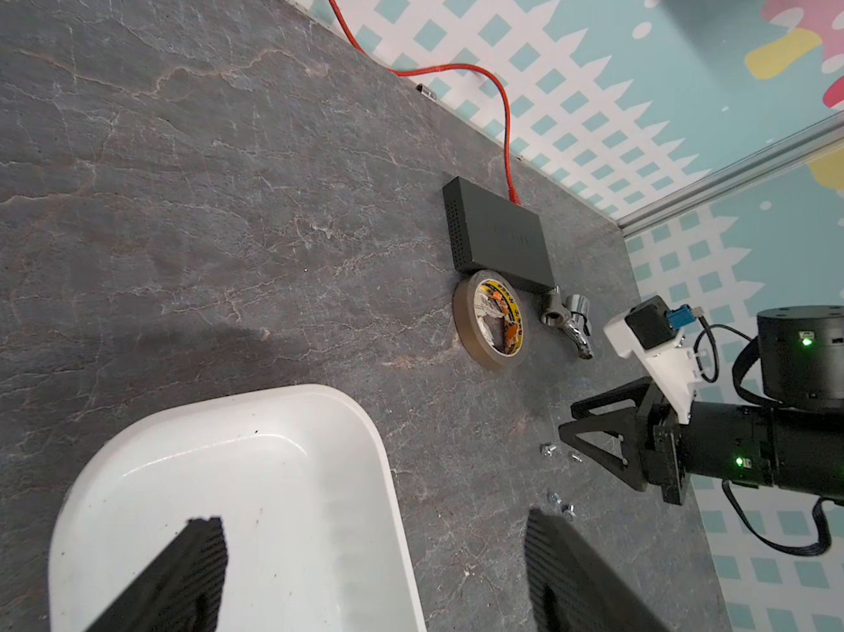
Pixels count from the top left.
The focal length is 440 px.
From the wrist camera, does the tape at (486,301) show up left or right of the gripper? right
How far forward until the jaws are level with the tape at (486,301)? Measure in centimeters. 35.5 cm
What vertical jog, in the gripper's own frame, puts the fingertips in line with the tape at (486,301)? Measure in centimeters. down 12.4 cm
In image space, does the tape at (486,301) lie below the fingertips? no
